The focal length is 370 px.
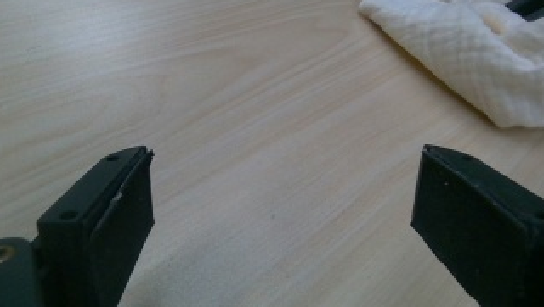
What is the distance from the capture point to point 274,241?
14.9 centimetres

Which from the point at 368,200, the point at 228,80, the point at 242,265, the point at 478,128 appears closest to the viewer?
the point at 242,265

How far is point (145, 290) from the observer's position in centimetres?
12.6

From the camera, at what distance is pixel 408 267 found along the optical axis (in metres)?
0.156

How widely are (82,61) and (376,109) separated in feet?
0.526

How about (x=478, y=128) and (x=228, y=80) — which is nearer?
(x=228, y=80)

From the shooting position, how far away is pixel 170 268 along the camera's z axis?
132 millimetres

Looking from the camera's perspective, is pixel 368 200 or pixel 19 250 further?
pixel 368 200

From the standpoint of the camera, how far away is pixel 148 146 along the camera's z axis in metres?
0.161

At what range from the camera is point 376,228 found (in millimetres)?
164

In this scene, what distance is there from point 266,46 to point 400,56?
93 mm

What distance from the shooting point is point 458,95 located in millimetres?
239

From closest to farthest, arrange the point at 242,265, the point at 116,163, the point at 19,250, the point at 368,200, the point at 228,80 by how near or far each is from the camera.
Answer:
the point at 19,250 < the point at 116,163 < the point at 242,265 < the point at 368,200 < the point at 228,80

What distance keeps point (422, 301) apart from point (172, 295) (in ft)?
0.314

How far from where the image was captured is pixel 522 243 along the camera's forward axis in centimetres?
6.8

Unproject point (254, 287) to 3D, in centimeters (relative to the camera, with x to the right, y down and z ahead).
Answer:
(-0.7, 4.9, 13.6)

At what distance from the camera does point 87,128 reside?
0.159m

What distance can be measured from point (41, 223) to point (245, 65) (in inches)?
6.44

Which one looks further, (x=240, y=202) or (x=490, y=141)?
(x=490, y=141)

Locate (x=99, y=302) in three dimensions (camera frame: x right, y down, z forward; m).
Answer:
(-0.031, 0.027, 0.064)

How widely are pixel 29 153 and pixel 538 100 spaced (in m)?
0.266

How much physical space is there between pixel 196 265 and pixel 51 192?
63 mm

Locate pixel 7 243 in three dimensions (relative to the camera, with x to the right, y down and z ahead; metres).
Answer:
(-0.046, 0.016, 0.061)
